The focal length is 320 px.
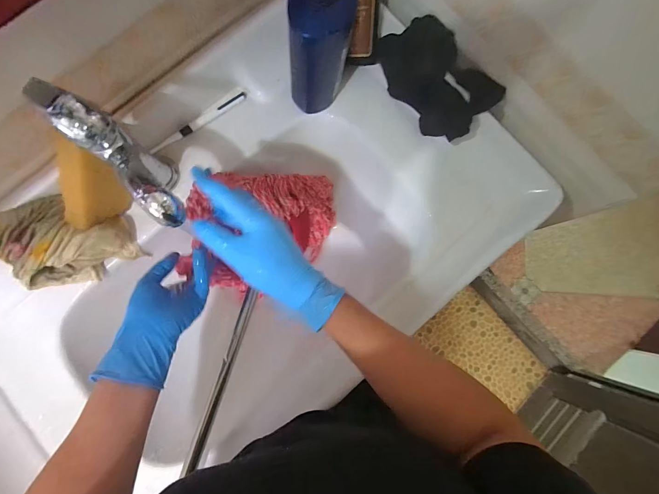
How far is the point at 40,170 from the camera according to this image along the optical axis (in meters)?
0.40

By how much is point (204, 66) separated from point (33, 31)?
184 millimetres

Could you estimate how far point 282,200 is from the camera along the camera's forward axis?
499 millimetres

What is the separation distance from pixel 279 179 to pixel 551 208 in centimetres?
39.2

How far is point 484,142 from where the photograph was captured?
1.553ft

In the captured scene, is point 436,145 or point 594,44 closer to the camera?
point 594,44

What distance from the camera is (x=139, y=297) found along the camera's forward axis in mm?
375

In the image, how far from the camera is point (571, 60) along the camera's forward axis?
375 millimetres

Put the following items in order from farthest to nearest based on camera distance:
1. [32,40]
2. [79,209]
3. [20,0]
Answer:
[79,209], [32,40], [20,0]

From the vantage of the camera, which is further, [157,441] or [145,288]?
[157,441]

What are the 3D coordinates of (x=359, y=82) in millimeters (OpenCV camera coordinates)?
(47, -257, 509)

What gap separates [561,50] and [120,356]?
588mm

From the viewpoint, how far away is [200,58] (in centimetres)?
44.0

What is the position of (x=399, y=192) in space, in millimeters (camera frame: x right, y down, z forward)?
(111, -88, 519)

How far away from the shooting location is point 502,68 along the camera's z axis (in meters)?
0.43

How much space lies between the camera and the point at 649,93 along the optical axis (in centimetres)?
38.9

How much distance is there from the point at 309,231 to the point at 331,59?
27.2 cm

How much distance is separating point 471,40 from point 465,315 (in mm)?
1062

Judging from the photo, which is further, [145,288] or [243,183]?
[243,183]

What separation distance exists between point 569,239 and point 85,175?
151.5 cm

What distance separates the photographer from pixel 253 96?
0.50 metres

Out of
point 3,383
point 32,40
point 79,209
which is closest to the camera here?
point 32,40

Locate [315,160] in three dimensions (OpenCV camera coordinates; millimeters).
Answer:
(-24, -145, 543)
